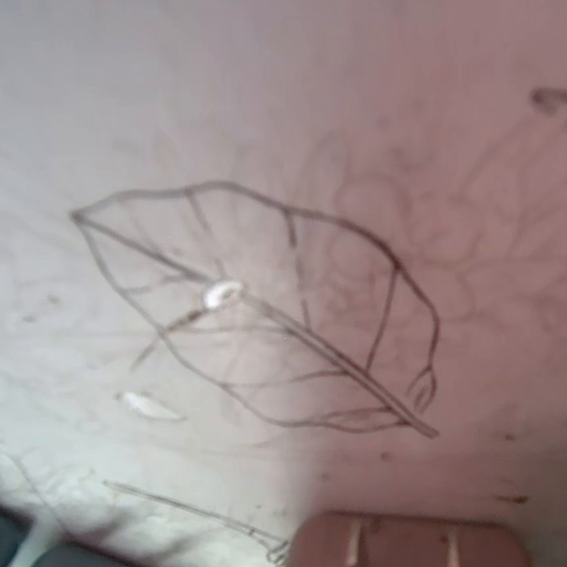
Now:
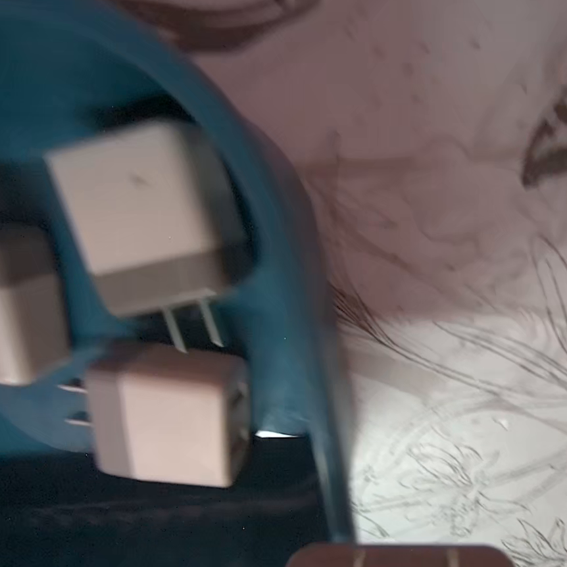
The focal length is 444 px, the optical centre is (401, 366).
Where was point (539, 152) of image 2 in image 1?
out of view
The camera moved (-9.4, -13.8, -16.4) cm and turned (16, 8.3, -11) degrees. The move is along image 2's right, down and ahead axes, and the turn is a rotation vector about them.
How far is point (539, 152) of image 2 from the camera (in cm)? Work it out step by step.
In image 1: out of view, so can't triangulate
Depth ≈ 13.3 cm
